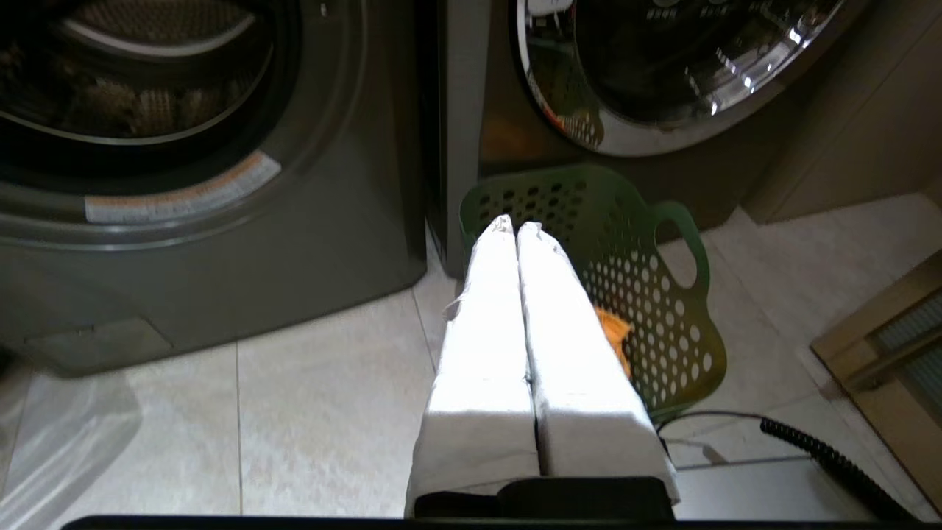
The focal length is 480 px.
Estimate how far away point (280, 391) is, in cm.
84.0
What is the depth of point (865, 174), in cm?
103.1
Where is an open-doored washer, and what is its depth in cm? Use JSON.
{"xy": [221, 220], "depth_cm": 66.0}
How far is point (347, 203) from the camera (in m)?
0.722
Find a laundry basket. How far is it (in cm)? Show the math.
Pixel: (641, 294)
Opposite edges: (517, 173), (727, 367)
Apparent span = √((727 − 517)² + (367 − 173)²) = 286 px
Real span ≈ 39.5 cm
Distance = focal length × real span ÷ apparent span = 480 × 39.5 ÷ 286 = 66.3 cm
